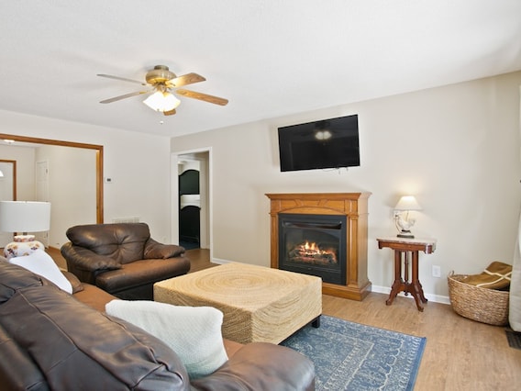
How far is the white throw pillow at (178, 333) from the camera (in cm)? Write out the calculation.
Edge pixels: (113, 300), (211, 373)
Real size ≈ 39.5 cm
Size in the image = √((211 - 113)² + (373 - 300)²) = 122 px
Focal length ≈ 320 px
Depth = focal length × real size / size in the image = 320 × 39.5 / 122 = 103.6 cm
